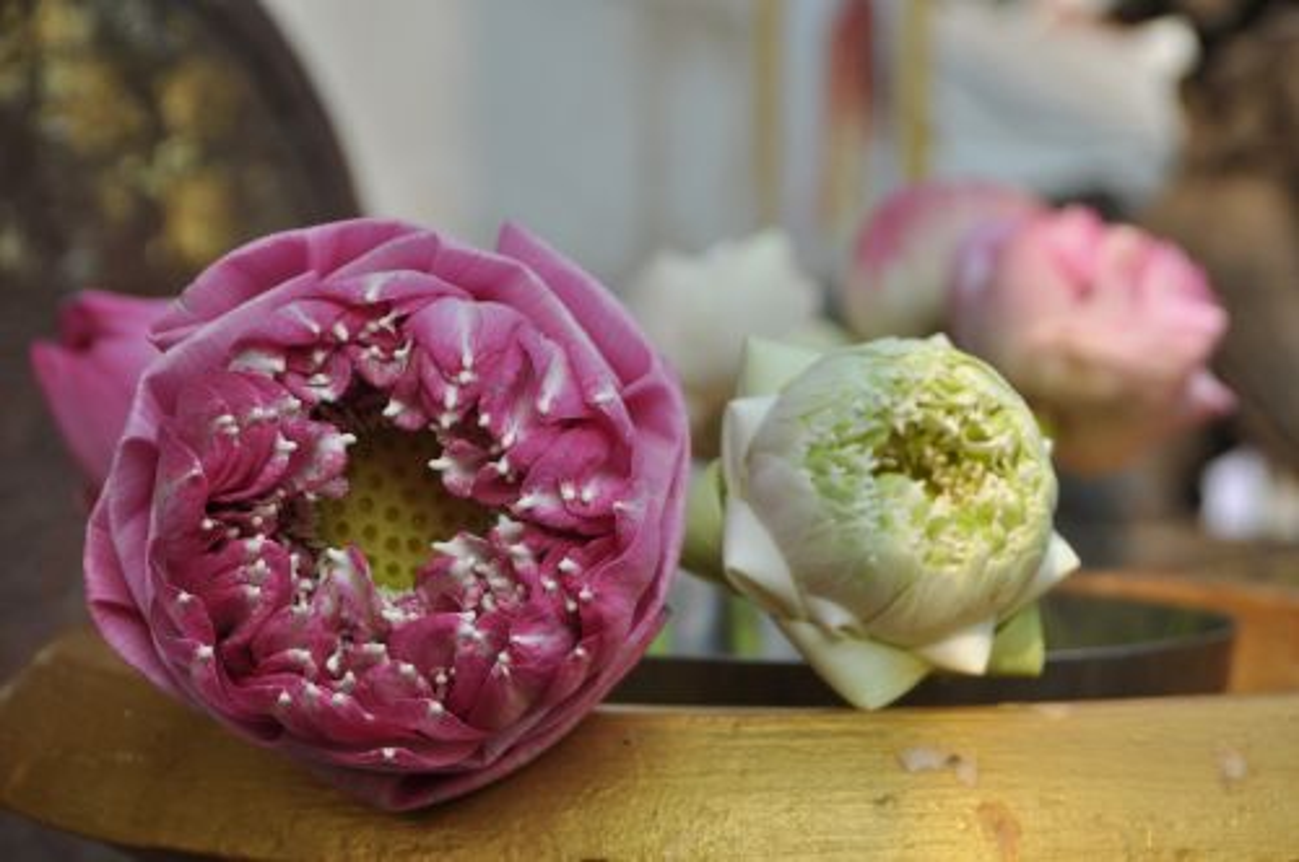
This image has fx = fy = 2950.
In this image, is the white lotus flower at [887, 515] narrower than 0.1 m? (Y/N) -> Y
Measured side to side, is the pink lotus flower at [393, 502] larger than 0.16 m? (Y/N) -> N
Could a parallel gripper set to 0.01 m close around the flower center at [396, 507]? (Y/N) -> N
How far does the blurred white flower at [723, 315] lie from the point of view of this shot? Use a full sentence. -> The camera sees the blurred white flower at [723, 315] at a depth of 0.676 m.
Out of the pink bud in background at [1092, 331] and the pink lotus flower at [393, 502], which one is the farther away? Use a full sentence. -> Of the two, the pink bud in background at [1092, 331] and the pink lotus flower at [393, 502], the farther is the pink bud in background.
